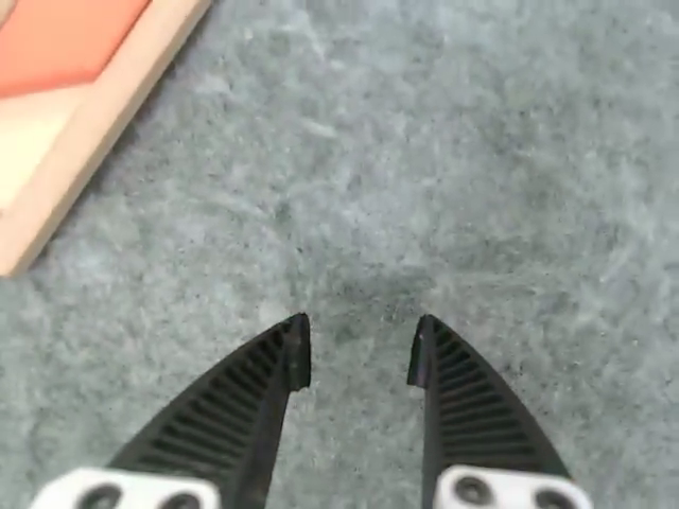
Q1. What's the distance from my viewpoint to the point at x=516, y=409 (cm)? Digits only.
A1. 9.5

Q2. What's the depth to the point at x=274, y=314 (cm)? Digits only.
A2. 14.7

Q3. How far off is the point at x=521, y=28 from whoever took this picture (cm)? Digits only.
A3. 15.5

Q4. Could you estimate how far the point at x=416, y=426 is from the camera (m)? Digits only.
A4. 0.155

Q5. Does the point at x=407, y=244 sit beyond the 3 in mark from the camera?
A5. yes

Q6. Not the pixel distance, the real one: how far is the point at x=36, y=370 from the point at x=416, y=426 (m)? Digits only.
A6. 0.115

